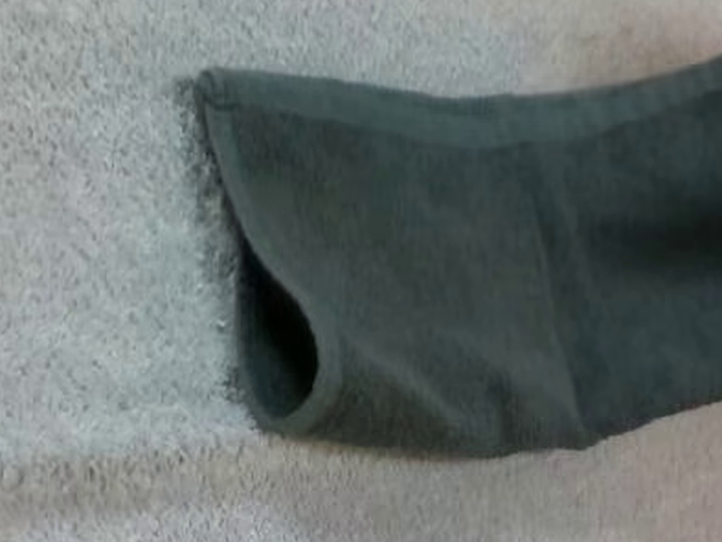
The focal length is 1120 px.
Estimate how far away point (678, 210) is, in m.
0.451
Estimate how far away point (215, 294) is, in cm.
35.3
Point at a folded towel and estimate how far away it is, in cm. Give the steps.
Pixel: (522, 298)
Edges: (539, 96), (583, 447)
Size in the image = √((583 − 539)² + (447 − 96)²) = 354 px
Real size ≈ 14.5 cm
Distance from the camera = focal length × real size ÷ size in the image = 1120 × 14.5 ÷ 354 = 45.9 cm
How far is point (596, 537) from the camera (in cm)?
43.7
